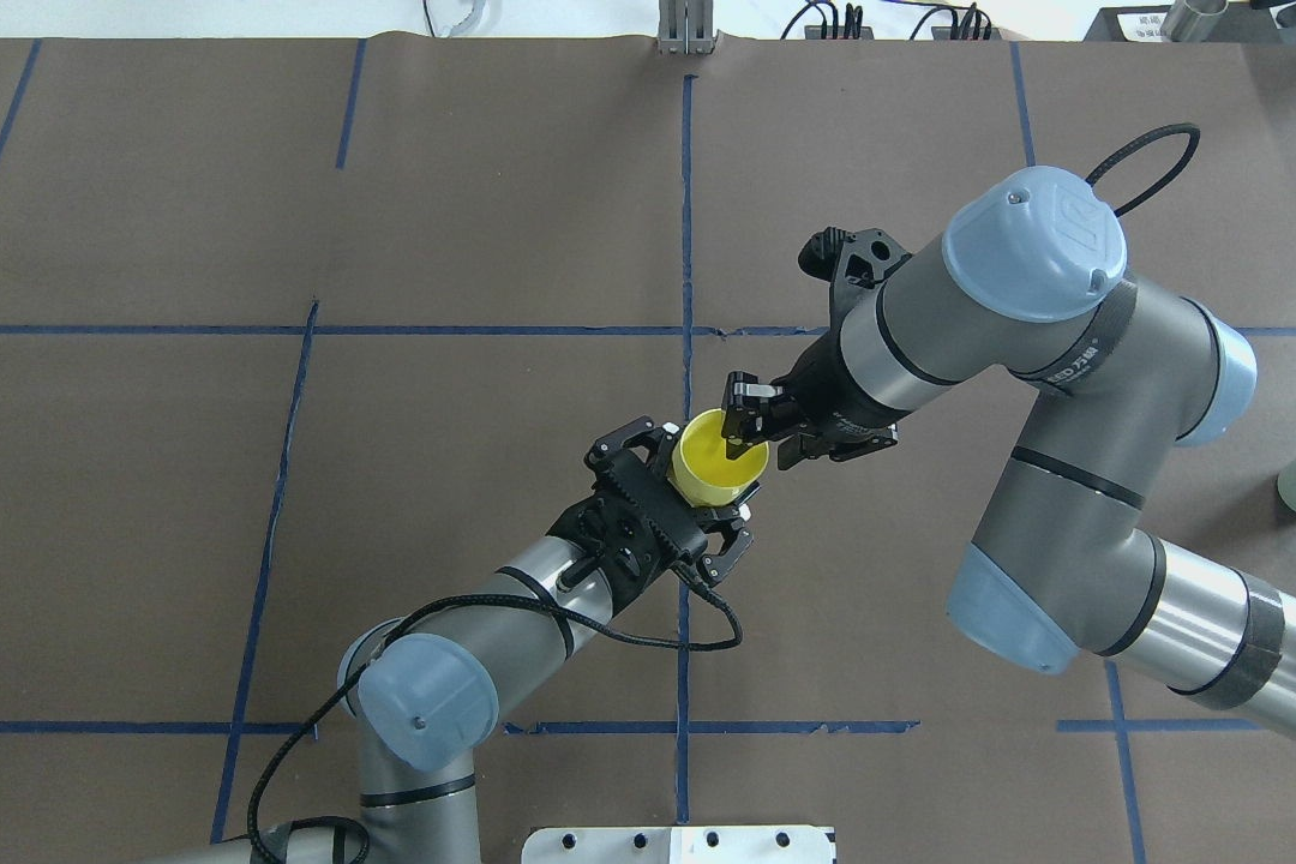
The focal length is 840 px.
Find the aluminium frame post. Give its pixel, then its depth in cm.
(685, 27), 99.2 cm
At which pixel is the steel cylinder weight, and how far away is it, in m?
(1186, 21), 1.076 m
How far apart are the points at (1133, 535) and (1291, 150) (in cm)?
78.9
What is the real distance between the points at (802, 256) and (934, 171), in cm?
48.0
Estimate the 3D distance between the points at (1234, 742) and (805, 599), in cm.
40.3
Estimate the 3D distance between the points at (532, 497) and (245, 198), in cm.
49.4
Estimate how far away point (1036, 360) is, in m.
0.440
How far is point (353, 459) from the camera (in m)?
0.843
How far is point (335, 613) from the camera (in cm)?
78.9
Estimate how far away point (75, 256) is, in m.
0.927
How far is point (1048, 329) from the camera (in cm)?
42.3
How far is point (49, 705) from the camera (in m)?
0.759
